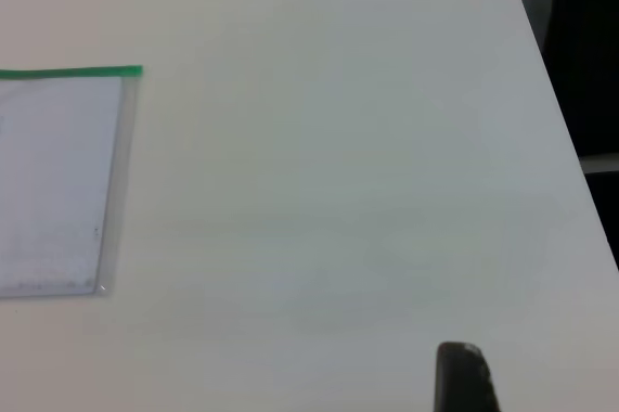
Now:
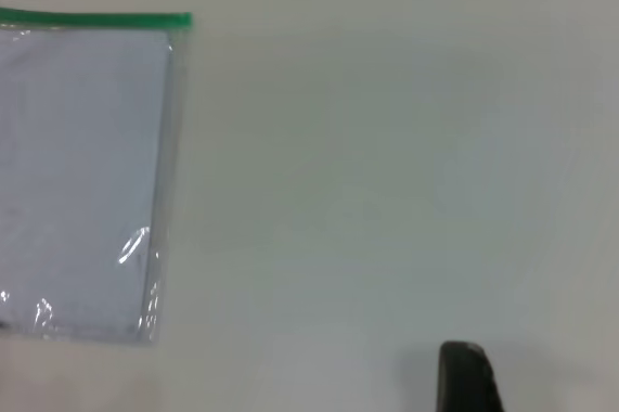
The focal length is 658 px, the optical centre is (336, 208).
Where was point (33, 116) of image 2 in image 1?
[8, 137]
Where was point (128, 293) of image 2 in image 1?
[84, 260]
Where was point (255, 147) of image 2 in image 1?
[194, 149]
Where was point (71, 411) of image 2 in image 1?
[27, 357]
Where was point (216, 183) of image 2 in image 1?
[162, 176]
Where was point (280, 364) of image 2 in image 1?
[217, 306]
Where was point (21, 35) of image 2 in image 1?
[3, 82]
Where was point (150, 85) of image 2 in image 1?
[108, 111]
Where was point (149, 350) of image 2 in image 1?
[101, 303]
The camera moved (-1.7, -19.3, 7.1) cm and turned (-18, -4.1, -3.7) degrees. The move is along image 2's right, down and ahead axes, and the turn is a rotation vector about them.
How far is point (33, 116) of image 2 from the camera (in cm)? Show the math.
Same point in image 1: (8, 137)
Lens distortion: small
Corrected for the turn = (8, 137) rotated by (18, 4.1, 3.7) degrees = (50, -102)
Shift in y = -102 - 116 = -218 px
Pixels from centre = -102 - 208 = -310 px
Depth = (focal length * move down - pixels from centre * move ahead) / shift = (658 * (-19.3) - (-310) * 7.1) / (-218) = (-12699.4 - (-2201)) / (-218) = -10498.4 / (-218) = 48.2 cm
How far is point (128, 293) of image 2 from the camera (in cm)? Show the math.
Same point in image 1: (84, 260)
Lens distortion: small
Corrected for the turn = (84, 260) rotated by (18, 4.1, 3.7) degrees = (135, 36)
Shift in y = 36 - 293 = -257 px
Pixels from centre = 36 - 208 = -172 px
Depth = (focal length * move down - pixels from centre * move ahead) / shift = (658 * (-19.3) - (-172) * 7.1) / (-257) = (-12699.4 - (-1221.2)) / (-257) = -11478.2 / (-257) = 44.7 cm
